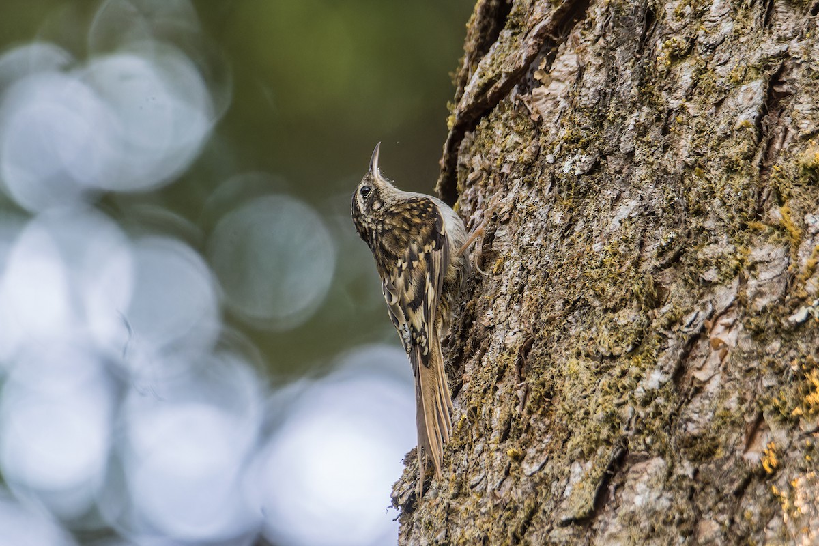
Operator: How much further from the camera does the treecreeper near 416,290 appear to be than pixel 634,241?
A: 40.2 cm
B: 10.5 cm
C: 20.6 cm
Robot: B
Operator: Which would the camera see as farther away: pixel 724,375 or pixel 448,40?
A: pixel 448,40
B: pixel 724,375
Robot: A
Operator: camera to pixel 736,11 distance pls
A: 56.9 cm
B: 26.0 cm
Robot: B
Operator: Give an estimate of the distance between pixel 634,241 and the treecreeper near 416,290.
A: 22.7 cm
B: 6.2 cm
C: 43.4 cm
D: 11.9 cm
Robot: D
Operator: I'm wondering how far pixel 448,40 is from pixel 736,11.
A: 5.7 cm
B: 3.0 cm
C: 11.1 cm
D: 21.5 cm
Robot: D
